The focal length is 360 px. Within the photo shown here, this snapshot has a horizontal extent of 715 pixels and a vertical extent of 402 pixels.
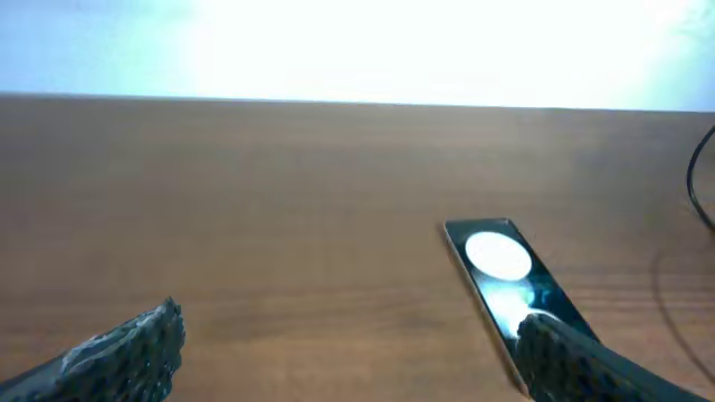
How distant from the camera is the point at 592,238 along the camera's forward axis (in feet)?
1.165

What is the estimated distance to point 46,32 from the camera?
0.485 m

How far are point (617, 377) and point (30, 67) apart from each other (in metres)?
0.712

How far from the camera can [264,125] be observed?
0.499 meters

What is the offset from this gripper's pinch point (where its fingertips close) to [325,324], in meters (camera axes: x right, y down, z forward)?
(-0.022, 0.054, 0.163)

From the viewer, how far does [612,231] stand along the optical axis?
1.199 feet

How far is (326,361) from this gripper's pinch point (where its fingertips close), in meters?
0.159

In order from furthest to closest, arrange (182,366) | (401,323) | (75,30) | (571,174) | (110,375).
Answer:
(75,30)
(571,174)
(401,323)
(182,366)
(110,375)

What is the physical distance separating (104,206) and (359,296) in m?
0.260

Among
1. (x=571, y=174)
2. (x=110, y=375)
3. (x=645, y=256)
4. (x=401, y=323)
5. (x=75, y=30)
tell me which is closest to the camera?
(x=110, y=375)

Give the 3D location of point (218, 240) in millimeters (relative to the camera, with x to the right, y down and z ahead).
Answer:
(-122, 34, 317)

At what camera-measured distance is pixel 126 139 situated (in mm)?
445

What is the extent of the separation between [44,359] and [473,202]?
37.2 centimetres

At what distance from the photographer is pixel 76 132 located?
451 mm

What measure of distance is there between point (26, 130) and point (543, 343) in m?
0.595

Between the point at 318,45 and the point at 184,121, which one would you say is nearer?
the point at 184,121

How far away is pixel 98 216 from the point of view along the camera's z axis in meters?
0.331

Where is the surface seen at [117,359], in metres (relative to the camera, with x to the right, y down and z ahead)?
(-0.048, 0.031, 0.071)

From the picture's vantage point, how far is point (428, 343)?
252 millimetres

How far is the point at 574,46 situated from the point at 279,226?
21.66 inches

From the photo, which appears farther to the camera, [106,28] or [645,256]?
[106,28]

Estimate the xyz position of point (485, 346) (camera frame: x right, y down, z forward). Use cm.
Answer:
(8.9, 10.2, 25.3)

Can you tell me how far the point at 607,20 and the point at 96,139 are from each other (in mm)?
743

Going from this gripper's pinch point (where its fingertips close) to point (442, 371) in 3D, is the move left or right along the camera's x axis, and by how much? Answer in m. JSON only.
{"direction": "right", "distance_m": 0.056}

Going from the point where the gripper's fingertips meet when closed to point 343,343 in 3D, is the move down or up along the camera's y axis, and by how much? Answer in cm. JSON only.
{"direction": "down", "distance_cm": 6.3}

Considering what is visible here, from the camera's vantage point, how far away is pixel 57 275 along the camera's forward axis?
0.275 meters

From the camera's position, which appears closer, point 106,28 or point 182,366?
point 182,366
